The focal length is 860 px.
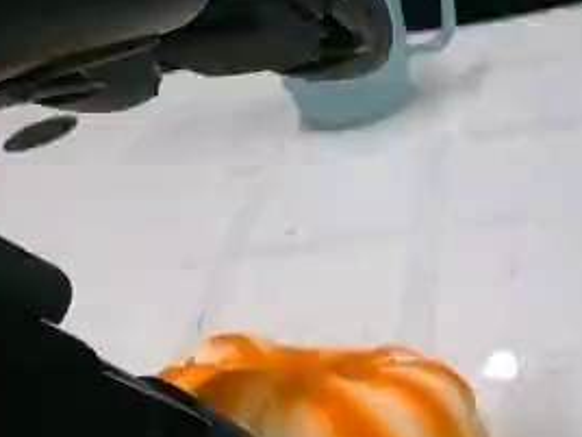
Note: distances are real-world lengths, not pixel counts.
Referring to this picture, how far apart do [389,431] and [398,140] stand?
0.263m

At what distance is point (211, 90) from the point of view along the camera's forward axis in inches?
24.38

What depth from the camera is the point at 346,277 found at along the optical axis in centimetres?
36.0

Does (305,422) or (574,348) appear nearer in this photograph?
(305,422)

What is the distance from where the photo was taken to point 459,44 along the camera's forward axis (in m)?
0.572

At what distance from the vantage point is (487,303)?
0.322 meters

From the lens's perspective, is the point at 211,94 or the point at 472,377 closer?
the point at 472,377

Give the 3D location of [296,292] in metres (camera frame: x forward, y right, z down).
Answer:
(0.359, 0.002, 0.031)

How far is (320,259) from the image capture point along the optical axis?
1.240ft

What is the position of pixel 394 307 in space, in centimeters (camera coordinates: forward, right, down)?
(33.3, 3.9, 3.5)

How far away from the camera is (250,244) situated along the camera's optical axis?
40.5 cm

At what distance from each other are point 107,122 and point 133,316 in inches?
10.74

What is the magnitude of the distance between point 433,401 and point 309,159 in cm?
25.4

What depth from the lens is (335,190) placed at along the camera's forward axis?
43.2 centimetres

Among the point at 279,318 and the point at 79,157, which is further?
the point at 79,157

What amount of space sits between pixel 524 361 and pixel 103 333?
17.8 centimetres

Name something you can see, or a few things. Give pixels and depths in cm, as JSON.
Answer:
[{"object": "mug", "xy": [357, 101], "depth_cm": 49.0}]

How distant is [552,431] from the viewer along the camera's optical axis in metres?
0.259
